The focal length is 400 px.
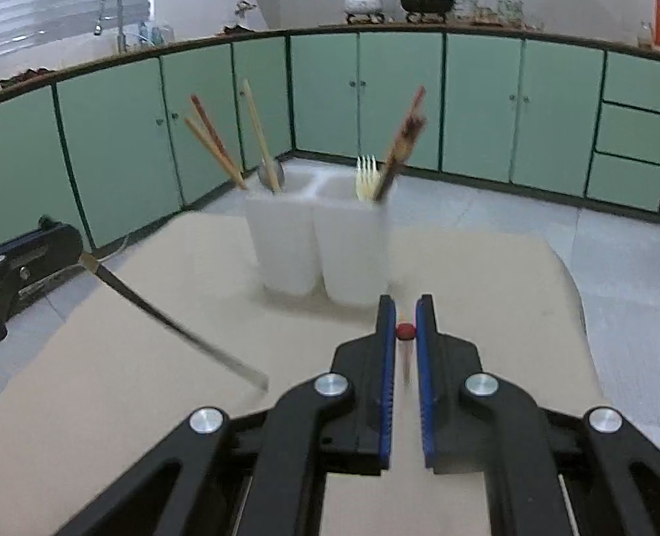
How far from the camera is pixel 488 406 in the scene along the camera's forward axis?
0.071 meters

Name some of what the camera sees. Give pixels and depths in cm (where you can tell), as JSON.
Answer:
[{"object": "black chopstick", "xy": [175, 332]}, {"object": "wooden chopstick", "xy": [404, 330]}, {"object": "white twin-compartment holder", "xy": [325, 241], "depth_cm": 38.7}]

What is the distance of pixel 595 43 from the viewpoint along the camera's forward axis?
1173mm

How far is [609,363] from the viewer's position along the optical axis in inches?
34.31

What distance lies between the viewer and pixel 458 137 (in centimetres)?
176.9

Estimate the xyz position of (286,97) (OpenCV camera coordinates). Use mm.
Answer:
(-279, -982, 2195)

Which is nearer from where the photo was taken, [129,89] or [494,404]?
[494,404]

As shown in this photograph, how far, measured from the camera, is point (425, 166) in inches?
77.11

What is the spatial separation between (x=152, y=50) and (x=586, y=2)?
2158 millimetres

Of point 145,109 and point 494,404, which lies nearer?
point 494,404

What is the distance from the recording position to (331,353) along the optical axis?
36.9cm

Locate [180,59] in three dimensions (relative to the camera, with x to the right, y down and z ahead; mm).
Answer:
(-697, -866, 1500)

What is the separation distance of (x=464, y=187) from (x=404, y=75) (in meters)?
0.631

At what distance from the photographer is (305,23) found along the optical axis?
244.7 cm

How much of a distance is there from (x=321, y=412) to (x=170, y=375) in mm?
326

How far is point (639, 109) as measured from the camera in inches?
47.20

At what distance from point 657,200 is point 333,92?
5.752 feet
